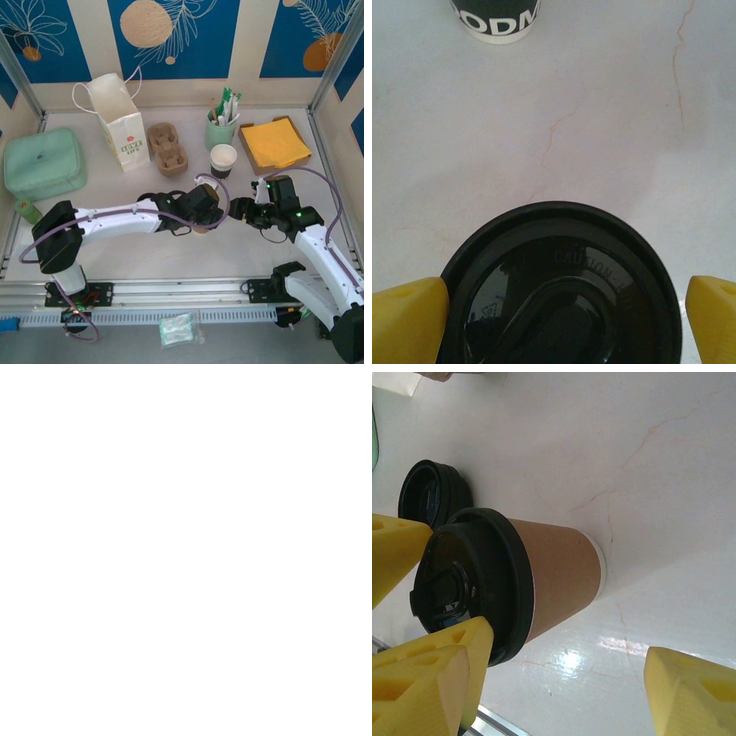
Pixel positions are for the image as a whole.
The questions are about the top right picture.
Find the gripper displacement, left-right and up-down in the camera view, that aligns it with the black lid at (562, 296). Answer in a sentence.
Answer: Relative to where the gripper currently aims, the black lid at (562, 296) lies 0.2 centimeters left and 0.4 centimeters down.
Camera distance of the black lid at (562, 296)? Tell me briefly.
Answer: The black lid at (562, 296) sits 9.8 centimeters from the camera.
